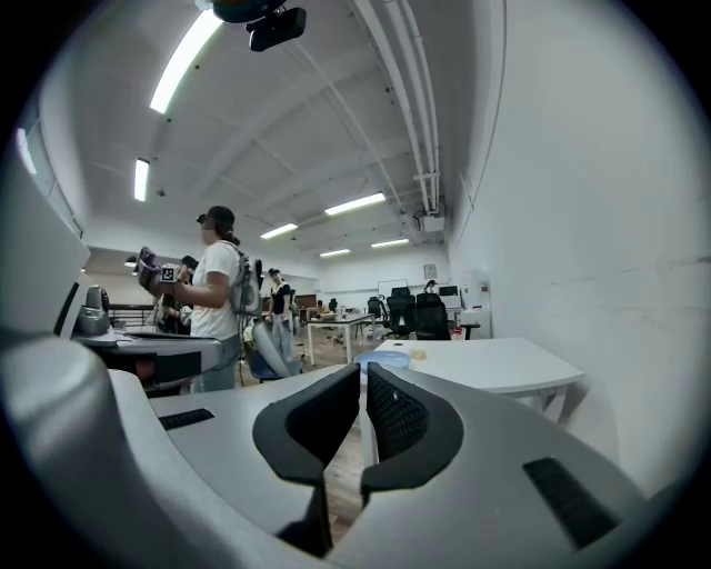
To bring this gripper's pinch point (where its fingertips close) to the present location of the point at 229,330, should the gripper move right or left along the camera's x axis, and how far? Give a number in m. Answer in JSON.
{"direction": "left", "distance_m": 0.709}

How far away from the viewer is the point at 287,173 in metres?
2.934

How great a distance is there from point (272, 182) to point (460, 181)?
368.2 cm

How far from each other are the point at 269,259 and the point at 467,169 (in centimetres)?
565.8

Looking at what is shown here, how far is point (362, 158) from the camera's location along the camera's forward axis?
2666mm

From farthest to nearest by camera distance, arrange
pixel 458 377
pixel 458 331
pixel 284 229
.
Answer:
pixel 284 229 → pixel 458 331 → pixel 458 377

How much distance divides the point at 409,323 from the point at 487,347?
81.67 inches

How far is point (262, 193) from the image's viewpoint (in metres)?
3.390

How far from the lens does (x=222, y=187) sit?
2.894 metres

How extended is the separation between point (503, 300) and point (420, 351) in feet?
3.405

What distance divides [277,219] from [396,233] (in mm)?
3689

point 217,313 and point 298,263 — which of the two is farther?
point 298,263

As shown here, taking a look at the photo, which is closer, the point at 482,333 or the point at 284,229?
the point at 482,333

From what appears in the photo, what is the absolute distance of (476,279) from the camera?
5.576 ft

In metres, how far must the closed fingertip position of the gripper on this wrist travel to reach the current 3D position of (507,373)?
0.678

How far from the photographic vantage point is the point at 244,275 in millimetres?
836

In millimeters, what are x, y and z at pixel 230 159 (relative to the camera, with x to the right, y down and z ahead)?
(-2562, -2391, 2276)

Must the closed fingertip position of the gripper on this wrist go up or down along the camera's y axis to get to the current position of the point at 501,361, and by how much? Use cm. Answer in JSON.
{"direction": "down", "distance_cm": 27.9}

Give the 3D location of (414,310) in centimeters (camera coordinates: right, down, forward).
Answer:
(57.8, 30.5, 183.3)

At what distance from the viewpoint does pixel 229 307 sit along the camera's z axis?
76.2 cm

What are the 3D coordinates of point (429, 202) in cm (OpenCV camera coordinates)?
(137.5, -169.2, 318.8)

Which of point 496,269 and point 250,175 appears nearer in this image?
point 496,269

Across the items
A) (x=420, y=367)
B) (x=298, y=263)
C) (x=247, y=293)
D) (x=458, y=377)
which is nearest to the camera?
(x=458, y=377)

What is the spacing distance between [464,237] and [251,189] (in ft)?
15.150

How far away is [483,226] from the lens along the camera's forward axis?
1571 millimetres

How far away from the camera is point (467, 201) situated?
2.029m

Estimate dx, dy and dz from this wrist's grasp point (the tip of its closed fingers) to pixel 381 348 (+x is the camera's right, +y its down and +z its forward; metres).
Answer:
(0.116, 0.339, 0.867)
